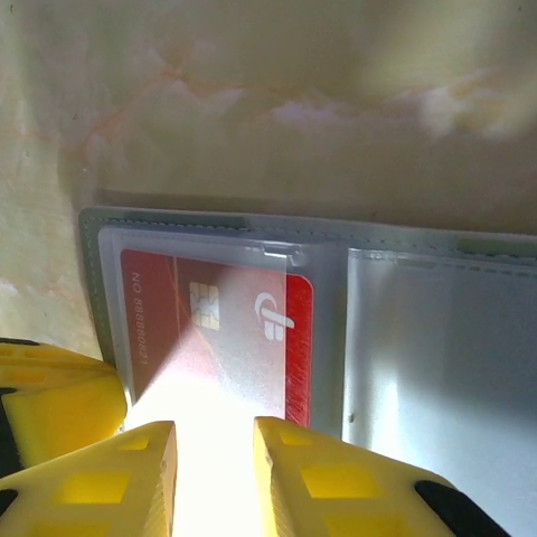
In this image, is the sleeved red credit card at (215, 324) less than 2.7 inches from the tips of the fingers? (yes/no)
Yes.
